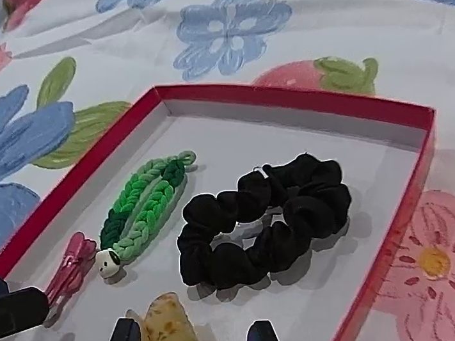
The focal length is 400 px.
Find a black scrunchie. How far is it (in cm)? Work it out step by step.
Position in the image: (309, 189)
Opposite edges: (180, 259), (346, 187)
Size in pixels = sqrt((346 - 180)^2 + (259 - 187)^2) = 181 px
True size ≈ 8.4 cm
Depth = focal length * true size / size in pixels = 400 * 8.4 / 181 = 18.6 cm
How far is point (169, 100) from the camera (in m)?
0.295
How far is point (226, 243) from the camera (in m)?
0.180
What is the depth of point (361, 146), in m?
0.198
